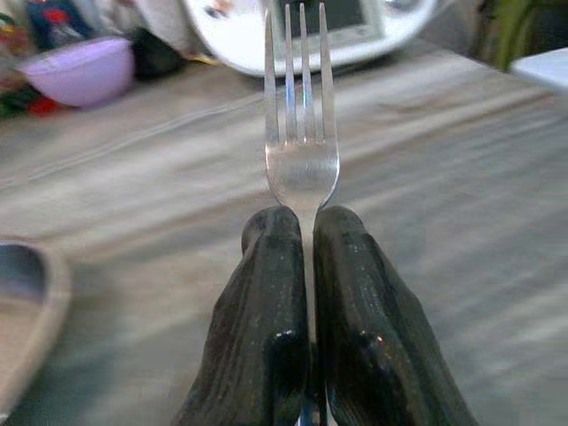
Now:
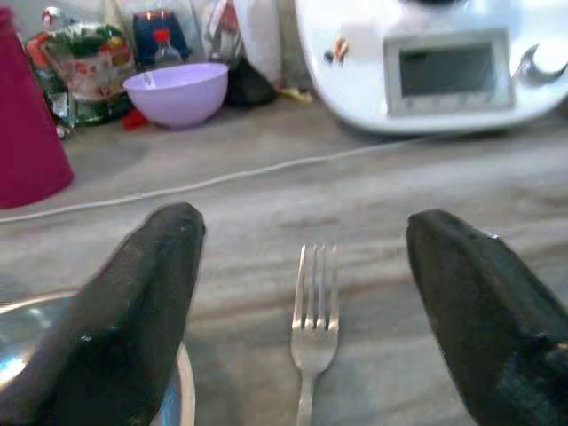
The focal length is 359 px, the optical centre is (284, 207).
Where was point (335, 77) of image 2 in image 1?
[220, 30]
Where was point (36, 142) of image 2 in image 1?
out of view
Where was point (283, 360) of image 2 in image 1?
[163, 265]
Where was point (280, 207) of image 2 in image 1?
[178, 155]
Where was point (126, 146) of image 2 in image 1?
[38, 132]
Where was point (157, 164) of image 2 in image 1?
[68, 142]
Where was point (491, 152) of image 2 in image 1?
[368, 80]
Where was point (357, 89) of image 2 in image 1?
[242, 40]
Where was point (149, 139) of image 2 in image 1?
[62, 122]
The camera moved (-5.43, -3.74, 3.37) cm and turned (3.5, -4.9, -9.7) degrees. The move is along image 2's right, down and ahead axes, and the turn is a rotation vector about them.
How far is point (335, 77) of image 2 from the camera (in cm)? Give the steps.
Same point in image 1: (220, 30)
Lens distortion: small
Without the rotation = (220, 30) rotated by (-3.5, 4.9, 9.7) degrees = (280, 52)
Parallax in x = 280 - 335 = -55 px
Pixels from centre = 280 - 284 = -4 px
Depth = (focal length · move right - pixels from centre · move ahead) / parallax = (359 · (-5.43) - (-4) · 3.37) / (-55) = (-1949.37 - (-13.48)) / (-55) = -1935.89 / (-55) = 35.2 cm
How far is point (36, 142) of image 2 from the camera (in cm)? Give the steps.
Same point in image 1: out of view, so can't triangulate
Depth by eye ≈ 33.1 cm
